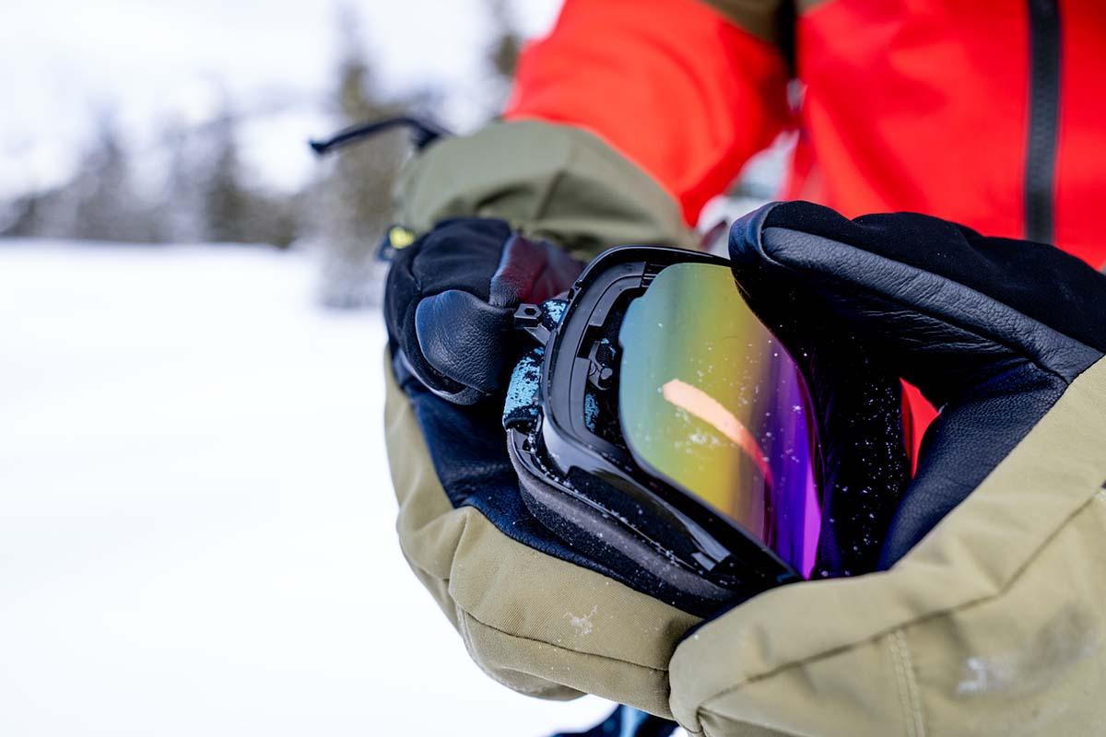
**Question:** what is distance between the rainbow tinted lens at [720, 406] and the black goggle rim at [614, 462]
A rough figure will do.
**Answer:** 4 centimeters.

**Question:** what is distance between the point at [605, 321] and the ski goggle at [665, 428]
A rough figure will do.
**Answer:** 5 centimeters.

**Question:** what is distance between the point at [551, 606] and the point at [618, 468]
A rough figure will do.
**Answer:** 6 centimeters.

**Question:** What distance is the ski goggle from the camera at? A rough figure will do.
**Answer:** 28 centimeters.

